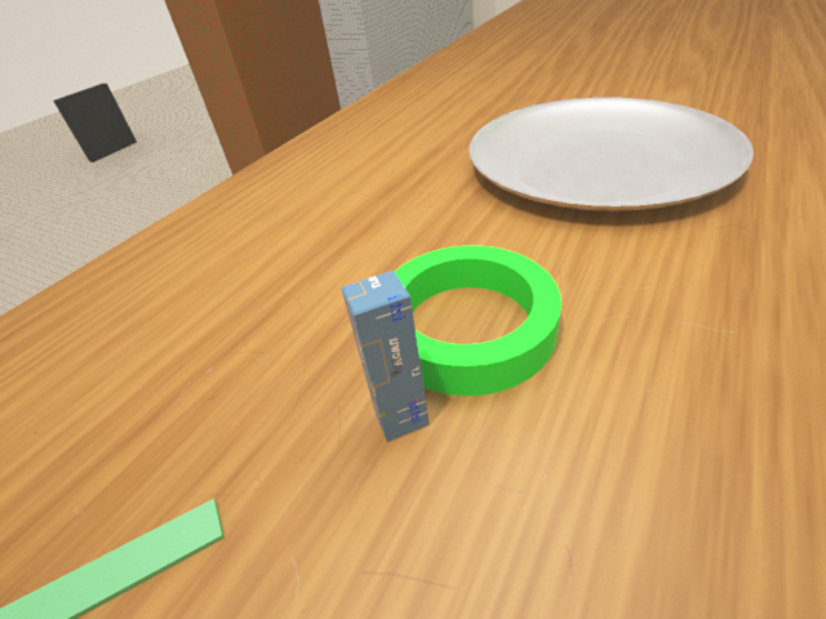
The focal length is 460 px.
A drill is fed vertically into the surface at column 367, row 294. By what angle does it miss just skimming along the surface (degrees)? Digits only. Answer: 90
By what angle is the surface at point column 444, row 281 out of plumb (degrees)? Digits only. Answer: 0
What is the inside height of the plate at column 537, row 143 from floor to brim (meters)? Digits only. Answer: 0.019
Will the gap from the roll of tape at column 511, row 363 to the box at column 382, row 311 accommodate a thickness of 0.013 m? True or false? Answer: False
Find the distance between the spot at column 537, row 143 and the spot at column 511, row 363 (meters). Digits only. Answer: 0.314
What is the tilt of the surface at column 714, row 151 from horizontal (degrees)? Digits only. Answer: 21
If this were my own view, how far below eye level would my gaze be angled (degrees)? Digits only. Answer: 41
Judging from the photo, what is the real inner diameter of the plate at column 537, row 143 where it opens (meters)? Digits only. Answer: 0.225
